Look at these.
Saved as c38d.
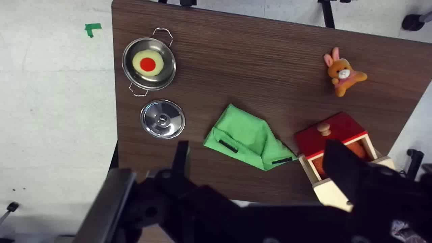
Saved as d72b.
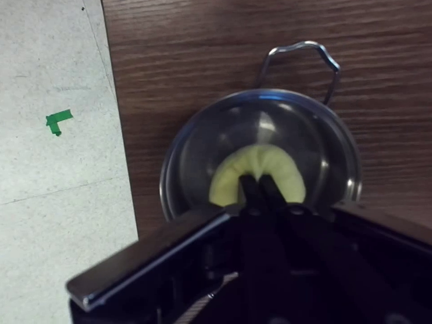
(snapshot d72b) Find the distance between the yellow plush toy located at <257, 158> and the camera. 16.5 cm.
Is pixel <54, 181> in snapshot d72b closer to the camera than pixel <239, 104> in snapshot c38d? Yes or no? No.
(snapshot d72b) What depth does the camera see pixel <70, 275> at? 102.3 cm.
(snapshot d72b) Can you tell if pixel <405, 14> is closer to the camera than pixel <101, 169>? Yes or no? Yes.
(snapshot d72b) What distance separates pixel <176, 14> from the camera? 16.3 cm.
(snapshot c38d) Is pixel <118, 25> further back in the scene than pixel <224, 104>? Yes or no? No.
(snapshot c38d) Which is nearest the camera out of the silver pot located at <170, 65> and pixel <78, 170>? The silver pot located at <170, 65>.
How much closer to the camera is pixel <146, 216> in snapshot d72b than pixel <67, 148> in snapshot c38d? 122.9 cm.
